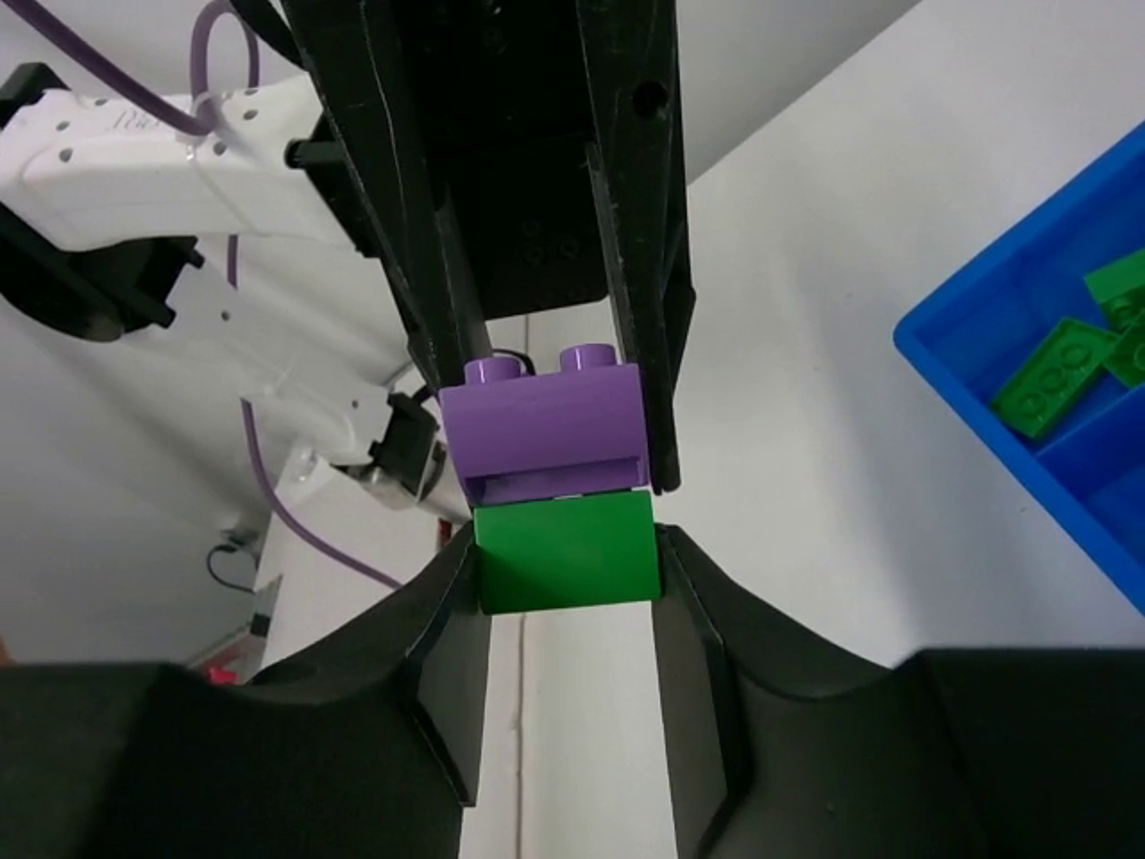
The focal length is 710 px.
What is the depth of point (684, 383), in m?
0.583
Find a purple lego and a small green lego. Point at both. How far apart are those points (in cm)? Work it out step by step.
Purple lego: pixel (562, 433), depth ≈ 11.4 cm
Small green lego: pixel (1115, 285), depth ≈ 33.8 cm
Offset in the image plane ≈ 27.1 cm
Depth offset = 33.8 - 11.4 = 22.4 cm
Distance = √(offset in the image plane² + depth offset²) = √(27.1² + 22.4²) = 35.2 cm
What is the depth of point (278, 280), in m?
0.894
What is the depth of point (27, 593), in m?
1.487
